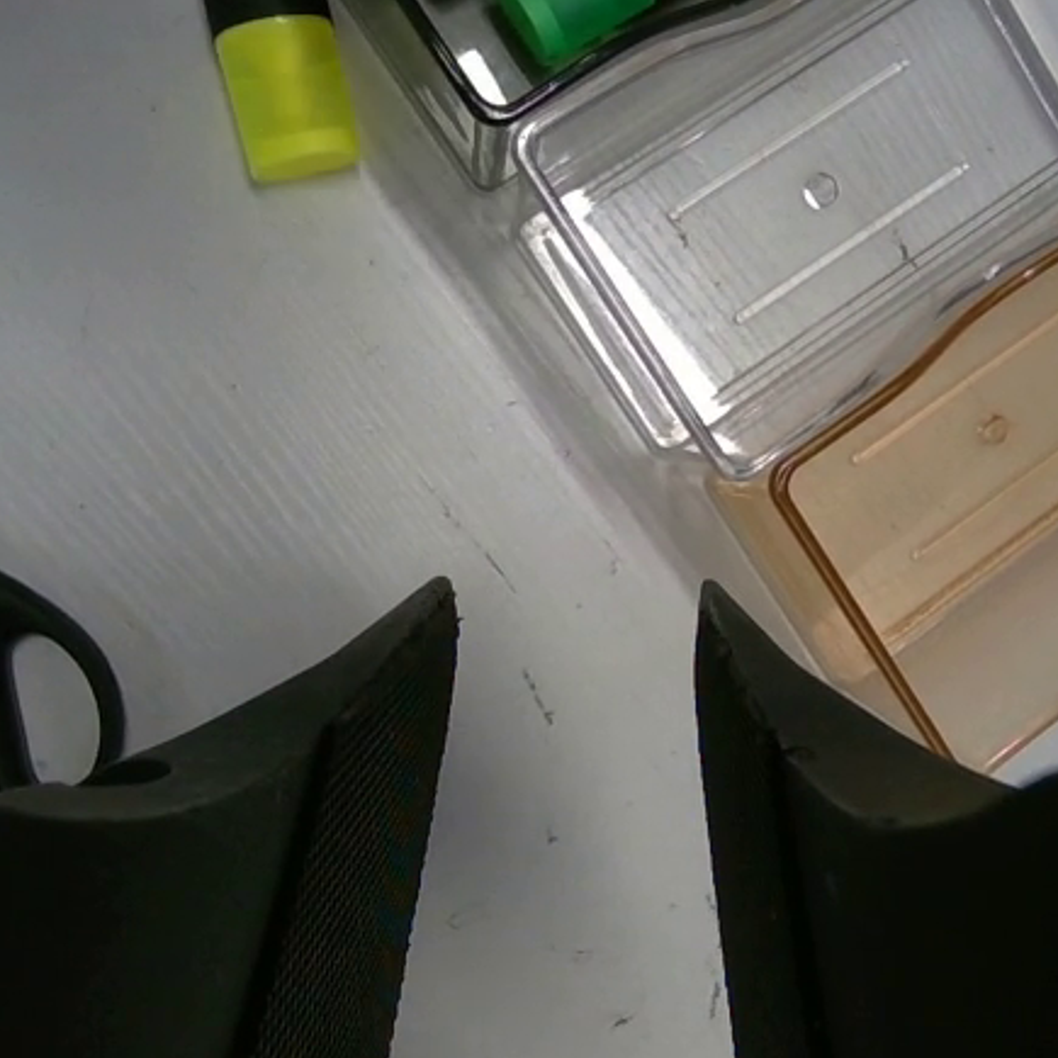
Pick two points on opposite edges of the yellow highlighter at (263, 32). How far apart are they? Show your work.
Real span ~ 2.7 cm
Opposite edges: (214, 45), (330, 16)
Span in the image = sqrt((330 - 214)**2 + (45 - 16)**2) = 120 px
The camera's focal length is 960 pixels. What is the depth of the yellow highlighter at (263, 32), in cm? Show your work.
Depth = focal length * real span / span in the image = 960 * 2.7 / 120 = 21.6 cm
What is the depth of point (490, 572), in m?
0.243
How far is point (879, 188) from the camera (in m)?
0.256
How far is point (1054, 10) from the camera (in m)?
0.262
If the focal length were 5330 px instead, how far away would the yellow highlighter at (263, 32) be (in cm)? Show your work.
Depth = focal length * real span / span in the image = 5330 * 2.7 / 120 = 119.9 cm
